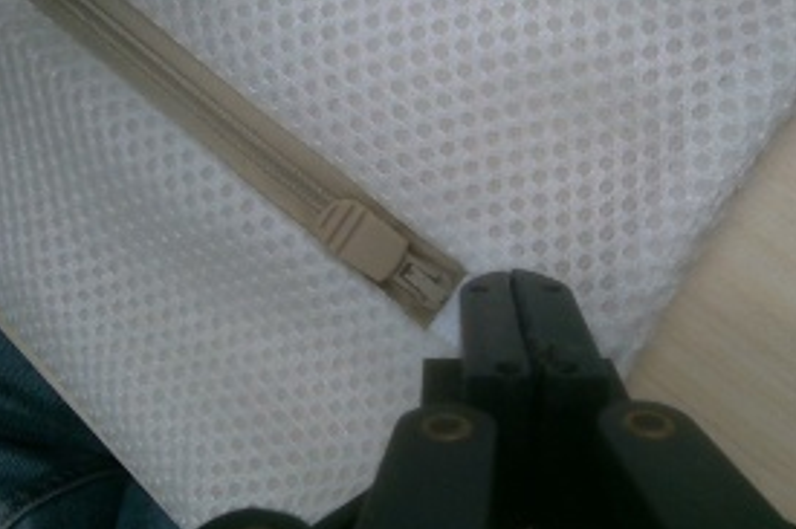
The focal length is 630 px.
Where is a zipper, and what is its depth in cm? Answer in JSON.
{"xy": [264, 154], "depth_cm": 12.7}
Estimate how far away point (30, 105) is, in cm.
14.4
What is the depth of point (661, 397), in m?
0.111
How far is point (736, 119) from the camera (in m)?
0.107
